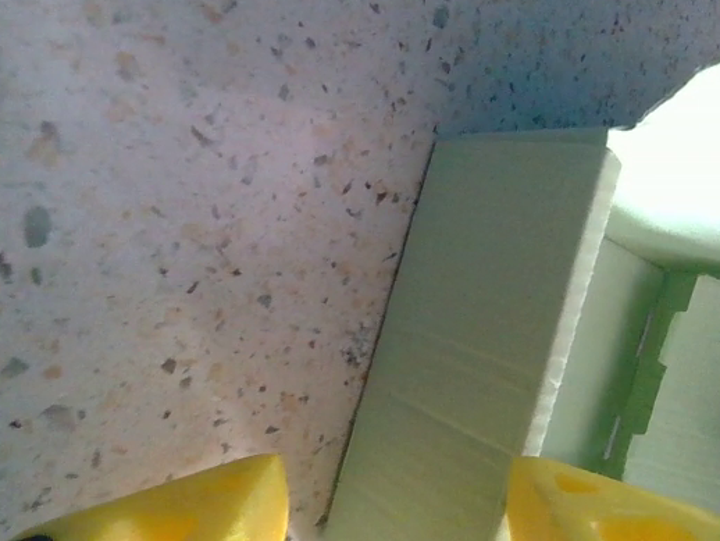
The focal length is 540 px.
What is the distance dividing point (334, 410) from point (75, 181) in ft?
0.221

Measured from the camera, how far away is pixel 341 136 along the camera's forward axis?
0.340ft

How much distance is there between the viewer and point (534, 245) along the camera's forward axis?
96mm

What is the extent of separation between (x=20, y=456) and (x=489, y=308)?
79 mm

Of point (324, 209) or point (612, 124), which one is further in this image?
point (612, 124)

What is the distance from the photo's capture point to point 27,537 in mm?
65

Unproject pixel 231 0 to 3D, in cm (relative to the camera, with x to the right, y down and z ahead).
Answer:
(-2.0, -4.2, 8.5)

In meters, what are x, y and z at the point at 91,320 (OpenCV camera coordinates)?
(-0.040, 0.007, 0.082)

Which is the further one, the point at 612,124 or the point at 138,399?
the point at 612,124

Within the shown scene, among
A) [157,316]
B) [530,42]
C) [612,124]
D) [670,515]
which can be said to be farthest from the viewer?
[612,124]

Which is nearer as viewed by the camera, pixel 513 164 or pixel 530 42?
pixel 513 164

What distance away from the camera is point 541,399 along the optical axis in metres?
0.091

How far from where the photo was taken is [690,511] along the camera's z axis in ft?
0.219

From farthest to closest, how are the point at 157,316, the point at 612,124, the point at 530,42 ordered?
the point at 612,124 > the point at 530,42 > the point at 157,316

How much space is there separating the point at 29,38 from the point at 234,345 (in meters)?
0.054

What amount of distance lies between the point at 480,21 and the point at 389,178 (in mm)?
42

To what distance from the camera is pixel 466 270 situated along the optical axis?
10.6 centimetres

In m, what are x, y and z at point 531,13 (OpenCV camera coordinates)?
(0.042, -0.063, 0.131)

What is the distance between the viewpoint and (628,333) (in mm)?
194

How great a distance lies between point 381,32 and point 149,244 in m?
0.059

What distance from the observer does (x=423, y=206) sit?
0.385ft

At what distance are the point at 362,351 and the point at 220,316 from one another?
0.035 m

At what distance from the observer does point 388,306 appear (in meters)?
0.119
